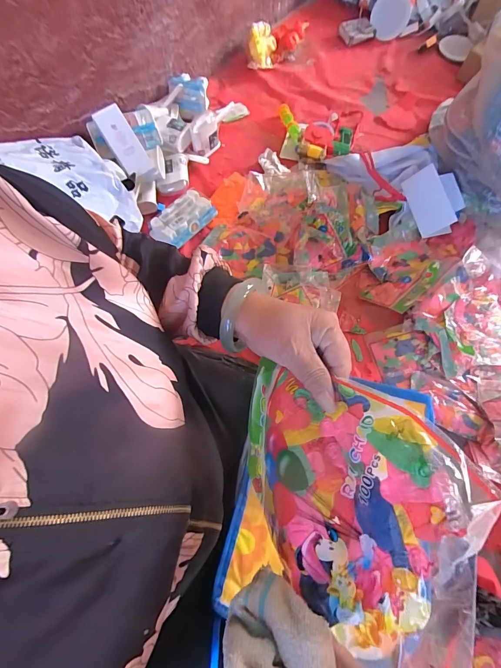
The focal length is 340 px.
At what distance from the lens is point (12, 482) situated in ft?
0.596

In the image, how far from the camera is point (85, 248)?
0.250m

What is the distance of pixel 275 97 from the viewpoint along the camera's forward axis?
1.274 m

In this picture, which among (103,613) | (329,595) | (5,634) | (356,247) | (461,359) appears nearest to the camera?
(5,634)

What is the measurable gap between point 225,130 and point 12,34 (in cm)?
61.2

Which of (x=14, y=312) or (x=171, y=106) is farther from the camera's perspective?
(x=171, y=106)

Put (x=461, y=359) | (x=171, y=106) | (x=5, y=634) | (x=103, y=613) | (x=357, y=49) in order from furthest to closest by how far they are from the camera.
(x=357, y=49) → (x=171, y=106) → (x=461, y=359) → (x=103, y=613) → (x=5, y=634)

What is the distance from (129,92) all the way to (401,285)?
102.2cm

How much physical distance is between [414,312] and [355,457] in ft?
2.397

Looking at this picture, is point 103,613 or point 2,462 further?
point 103,613

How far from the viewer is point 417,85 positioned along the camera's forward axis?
4.061 feet

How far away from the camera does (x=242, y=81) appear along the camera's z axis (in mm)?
1300

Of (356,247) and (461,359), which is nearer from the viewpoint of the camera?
(461,359)

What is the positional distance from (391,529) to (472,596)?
5.0 cm

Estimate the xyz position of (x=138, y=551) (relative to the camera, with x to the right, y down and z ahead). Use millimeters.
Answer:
(-69, 134, 212)

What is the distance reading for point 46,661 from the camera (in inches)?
6.99

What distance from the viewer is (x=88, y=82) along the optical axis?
966 millimetres

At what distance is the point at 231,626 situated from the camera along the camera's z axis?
0.765 feet

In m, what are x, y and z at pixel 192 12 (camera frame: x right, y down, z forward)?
(-0.186, -1.023, 1.094)

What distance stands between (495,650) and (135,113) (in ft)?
4.729

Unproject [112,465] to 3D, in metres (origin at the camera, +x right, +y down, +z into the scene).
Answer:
(-0.090, 0.086, 0.223)

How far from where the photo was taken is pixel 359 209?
974 mm

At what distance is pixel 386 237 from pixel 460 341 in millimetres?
345
